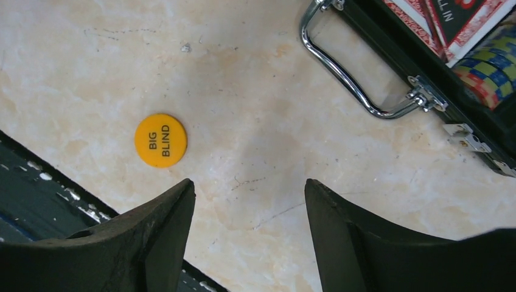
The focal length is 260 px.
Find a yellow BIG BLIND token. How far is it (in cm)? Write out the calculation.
Location: (160, 135)
Edges: (134, 140), (187, 140)
Span in the image = 187 − 134 = 53 px
Physical span ≈ 4.9 cm
Depth = focal length × physical span ÷ span in the image = 260 × 4.9 ÷ 53 = 24.0 cm
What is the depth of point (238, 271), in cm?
24.2
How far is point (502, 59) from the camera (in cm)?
16.8
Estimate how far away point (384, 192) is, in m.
0.226
